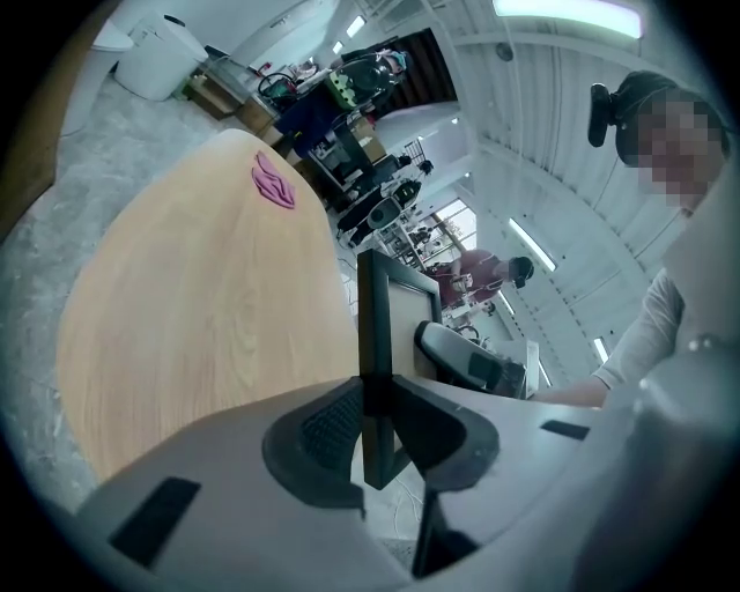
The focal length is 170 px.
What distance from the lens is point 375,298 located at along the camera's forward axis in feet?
0.356

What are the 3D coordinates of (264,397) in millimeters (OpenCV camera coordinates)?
(-135, 129, 177)

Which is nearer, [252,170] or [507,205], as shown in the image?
[252,170]

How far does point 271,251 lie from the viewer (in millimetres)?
315

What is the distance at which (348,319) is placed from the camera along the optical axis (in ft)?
1.491

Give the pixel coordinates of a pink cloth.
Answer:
[274,184]

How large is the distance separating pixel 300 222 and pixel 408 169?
231.5cm

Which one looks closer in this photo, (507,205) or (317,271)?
(317,271)

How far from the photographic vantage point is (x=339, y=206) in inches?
101.85

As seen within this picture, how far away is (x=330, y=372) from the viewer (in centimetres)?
29.7

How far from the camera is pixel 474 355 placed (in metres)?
0.126

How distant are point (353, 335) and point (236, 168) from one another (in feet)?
1.700

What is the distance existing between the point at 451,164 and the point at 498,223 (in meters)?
1.824

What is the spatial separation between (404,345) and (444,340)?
34 millimetres

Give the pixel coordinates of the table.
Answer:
[198,335]

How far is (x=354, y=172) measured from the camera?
7.505 ft

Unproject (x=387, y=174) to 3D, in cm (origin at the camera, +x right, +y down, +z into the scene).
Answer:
(23.7, -196.0, 254.1)

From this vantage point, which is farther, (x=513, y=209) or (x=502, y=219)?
(x=502, y=219)

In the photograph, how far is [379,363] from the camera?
0.329 ft
